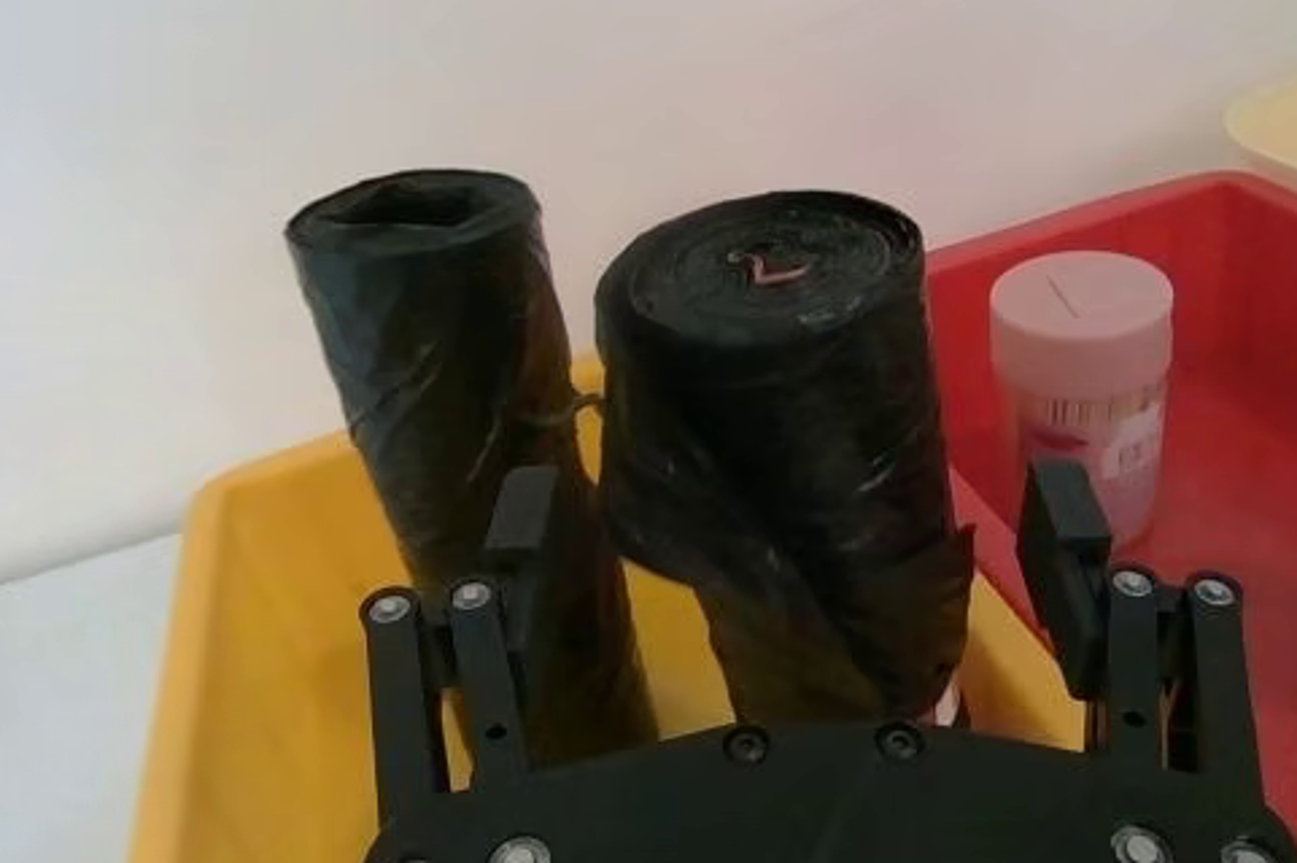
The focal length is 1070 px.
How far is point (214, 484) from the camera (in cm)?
30.8
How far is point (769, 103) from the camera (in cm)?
40.0
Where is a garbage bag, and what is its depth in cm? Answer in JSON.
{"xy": [421, 262], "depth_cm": 18.8}
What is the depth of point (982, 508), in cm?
24.7
